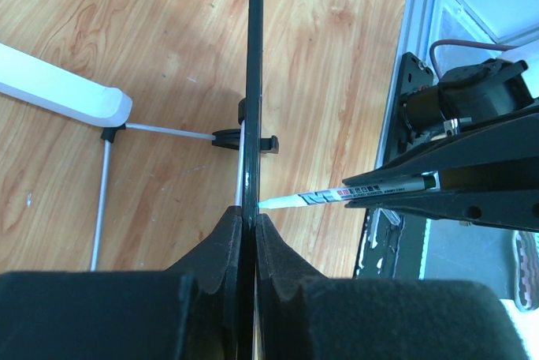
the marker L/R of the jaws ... right
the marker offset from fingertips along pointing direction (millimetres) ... 64
